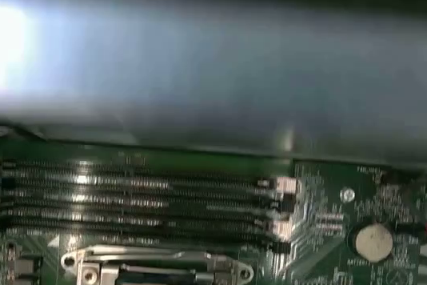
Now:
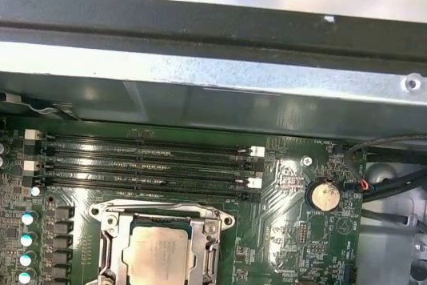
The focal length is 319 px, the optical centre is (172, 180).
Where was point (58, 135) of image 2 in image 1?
[20, 162]
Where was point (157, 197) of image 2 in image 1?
[152, 243]
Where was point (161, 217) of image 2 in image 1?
[157, 270]
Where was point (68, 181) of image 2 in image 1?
[33, 222]
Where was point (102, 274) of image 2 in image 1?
out of view
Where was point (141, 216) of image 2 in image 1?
[130, 269]
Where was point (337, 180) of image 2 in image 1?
[387, 219]
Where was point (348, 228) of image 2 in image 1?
[401, 282]
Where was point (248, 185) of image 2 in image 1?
[271, 227]
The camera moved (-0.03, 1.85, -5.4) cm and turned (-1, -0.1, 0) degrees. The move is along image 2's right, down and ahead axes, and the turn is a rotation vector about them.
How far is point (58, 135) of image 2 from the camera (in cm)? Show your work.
Match in image 1: (20, 162)
Lens distortion: small
With the camera's turn undone = (20, 162) rotated by (1, 0.1, 0) degrees = (21, 156)
Disparity in x = 21 - 58 = -37 px
Pixels from centre = 21 - 172 = -151 px
Depth = (focal length × move right - pixels from centre × move ahead) / disparity = (319 × (-0.03) - (-151) × (-5.4)) / (-37) = (-9.57 - 815.4) / (-37) = -824.97 / (-37) = 22.3 cm
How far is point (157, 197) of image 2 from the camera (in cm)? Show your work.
Match in image 1: (152, 243)
Lens distortion: small
With the camera's turn undone = (152, 243) rotated by (1, 0.1, 0) degrees = (153, 237)
Disparity in y = 237 - 197 = 40 px
Pixels from centre = 237 - 180 = 57 px
Depth = (focal length × move down - pixels from centre × move ahead) / disparity = (319 × 1.85 - 57 × (-5.4)) / 40 = (590.15 - (-307.8)) / 40 = 897.95 / 40 = 22.4 cm
